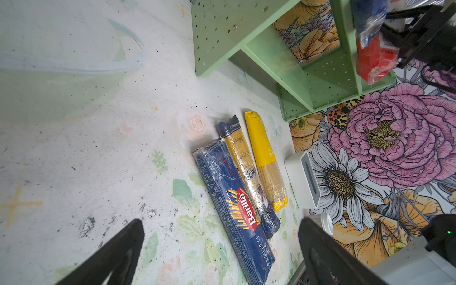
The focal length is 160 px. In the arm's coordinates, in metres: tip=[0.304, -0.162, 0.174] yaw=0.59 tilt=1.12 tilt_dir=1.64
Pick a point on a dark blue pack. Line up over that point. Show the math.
Dark blue pack: at (235, 208)
Going straight down, the gripper lands at: (125, 223)
Error right in the image ≈ 0.170 m
Error up in the image ≈ 0.020 m
Image right, in the arm's axes = (cos(yaw), sin(yaw)) = (cos(0.59), sin(0.59)) = (0.831, 0.556)
Image up, in the arm's axes = (-sin(yaw), cos(yaw)) = (-0.556, 0.831)
Move = error right × image right + error up × image up = 0.170 × (0.831, 0.556) + 0.020 × (-0.556, 0.831) = (0.130, 0.111) m
Target = tip + move = (0.304, -0.162) + (0.130, 0.111) = (0.434, -0.051) m
Length of the move = √(0.130² + 0.111²) = 0.171 m
Already lined up (within 0.02 m)? 0.171 ≥ 0.02, so no
